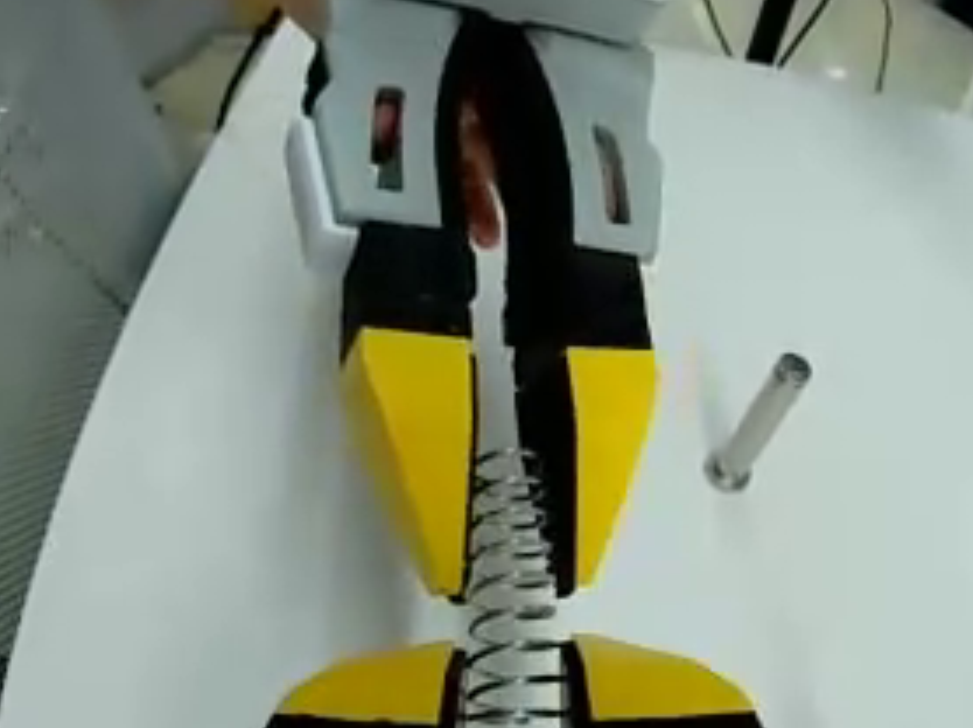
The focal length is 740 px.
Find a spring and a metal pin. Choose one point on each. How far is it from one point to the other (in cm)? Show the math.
Spring: pixel (516, 684), depth ≈ 11.9 cm
Metal pin: pixel (733, 460), depth ≈ 23.7 cm
Gap in the image plane ≈ 7.9 cm
Depth gap = 23.7 − 11.9 = 11.8 cm
Distance = √(gap in the image plane² + depth gap²) = √(7.9² + 11.8²) = 14.2 cm
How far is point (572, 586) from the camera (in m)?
0.128
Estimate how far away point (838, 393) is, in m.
0.283
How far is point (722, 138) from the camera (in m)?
0.425
